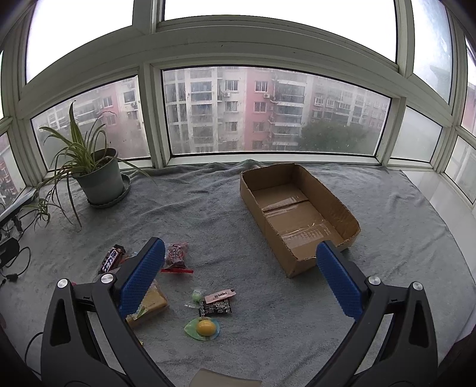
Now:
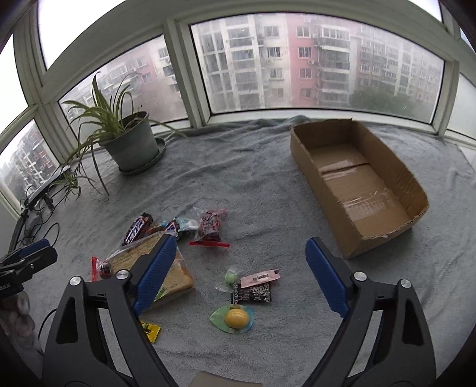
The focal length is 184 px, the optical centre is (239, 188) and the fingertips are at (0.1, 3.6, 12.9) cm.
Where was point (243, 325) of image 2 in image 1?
[212, 333]
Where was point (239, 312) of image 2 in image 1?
[207, 322]
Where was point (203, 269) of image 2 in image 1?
[172, 292]
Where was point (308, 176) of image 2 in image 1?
[254, 215]
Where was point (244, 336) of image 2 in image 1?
[214, 342]
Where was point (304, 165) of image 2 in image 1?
[250, 206]
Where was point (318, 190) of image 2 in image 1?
[262, 225]
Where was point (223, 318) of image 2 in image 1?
[195, 328]
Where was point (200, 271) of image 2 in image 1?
[171, 293]
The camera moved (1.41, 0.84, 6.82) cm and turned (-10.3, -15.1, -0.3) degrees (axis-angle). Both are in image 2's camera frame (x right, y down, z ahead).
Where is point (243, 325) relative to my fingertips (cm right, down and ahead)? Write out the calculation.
In image 1: (212, 333)
Lens distortion: too large to triangulate
Depth ≈ 17.0 cm
Right of the camera ≈ 0.5 cm
Down from the camera ≈ 15.9 cm
Offset = (right, down, depth) - fingertips = (0.5, 15.9, 17.0) - (0.1, 3.6, 12.9) = (0.4, 12.3, 4.1) cm
Between the fingers? no
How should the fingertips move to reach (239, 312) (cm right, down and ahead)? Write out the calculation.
In image 1: (207, 322)
Lens distortion: too large to triangulate
Depth ≈ 17.8 cm
Right of the camera ≈ 0.0 cm
Down from the camera ≈ 14.3 cm
Offset = (right, down, depth) - fingertips = (0.0, 14.3, 17.8) - (0.1, 3.6, 12.9) = (-0.1, 10.7, 4.9) cm
Between the fingers? no
